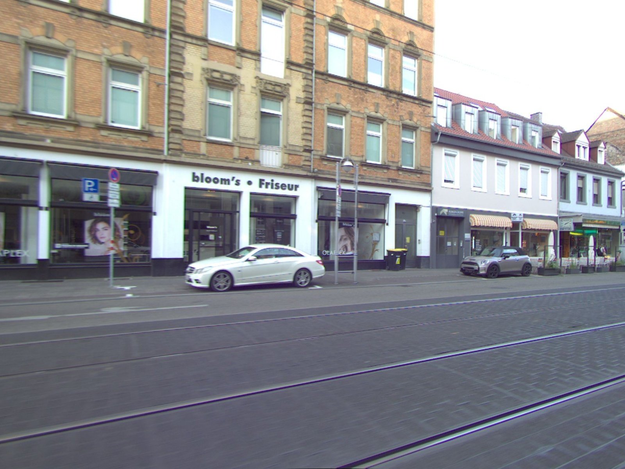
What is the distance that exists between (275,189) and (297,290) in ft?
20.0

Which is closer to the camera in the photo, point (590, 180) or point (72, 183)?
point (72, 183)

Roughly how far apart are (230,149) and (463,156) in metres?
14.2

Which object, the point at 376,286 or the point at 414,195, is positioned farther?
the point at 414,195

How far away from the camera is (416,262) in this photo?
828 inches

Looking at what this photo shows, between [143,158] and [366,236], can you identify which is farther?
[366,236]

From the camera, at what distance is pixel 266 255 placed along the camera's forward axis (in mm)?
13002

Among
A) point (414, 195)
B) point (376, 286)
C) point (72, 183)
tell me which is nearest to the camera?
point (376, 286)

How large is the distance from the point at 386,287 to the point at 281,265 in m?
3.61

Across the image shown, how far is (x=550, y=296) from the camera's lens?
9.97m

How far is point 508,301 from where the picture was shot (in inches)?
347

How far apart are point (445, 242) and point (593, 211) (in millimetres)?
16149

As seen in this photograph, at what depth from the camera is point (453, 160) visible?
73.2ft

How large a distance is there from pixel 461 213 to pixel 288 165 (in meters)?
11.2

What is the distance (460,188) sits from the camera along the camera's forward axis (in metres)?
22.4

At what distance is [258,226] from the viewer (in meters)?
17.1

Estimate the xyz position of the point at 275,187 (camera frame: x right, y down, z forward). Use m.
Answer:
(-1.61, -1.99, 16.90)

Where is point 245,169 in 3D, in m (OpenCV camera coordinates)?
(-2.77, -2.60, 16.24)

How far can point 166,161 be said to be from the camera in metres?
14.9

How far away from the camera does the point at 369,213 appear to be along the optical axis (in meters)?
21.1

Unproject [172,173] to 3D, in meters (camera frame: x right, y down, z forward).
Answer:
(-5.29, -2.21, 14.95)

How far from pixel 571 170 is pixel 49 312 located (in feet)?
106

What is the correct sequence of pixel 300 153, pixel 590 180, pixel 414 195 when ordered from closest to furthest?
pixel 300 153, pixel 414 195, pixel 590 180
